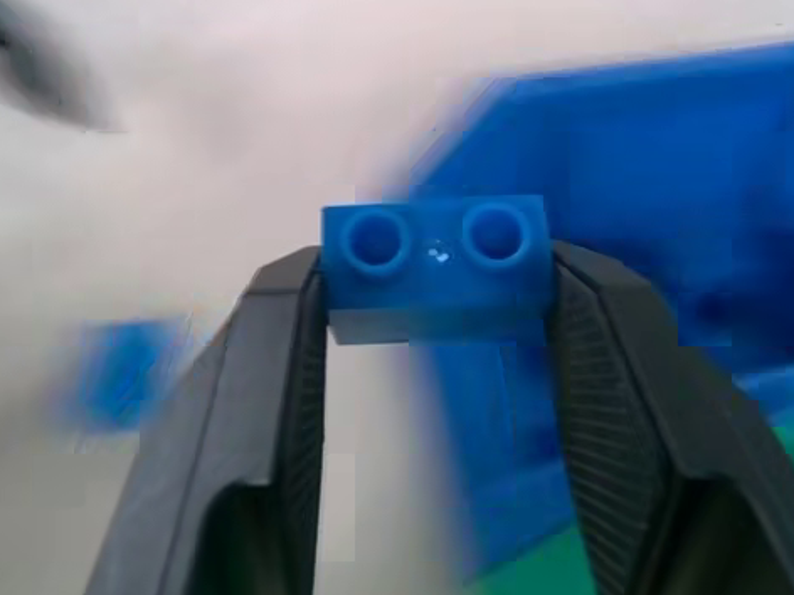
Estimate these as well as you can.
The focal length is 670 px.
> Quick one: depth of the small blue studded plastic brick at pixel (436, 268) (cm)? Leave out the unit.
9.2
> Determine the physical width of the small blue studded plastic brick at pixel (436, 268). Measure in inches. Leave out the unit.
1.2
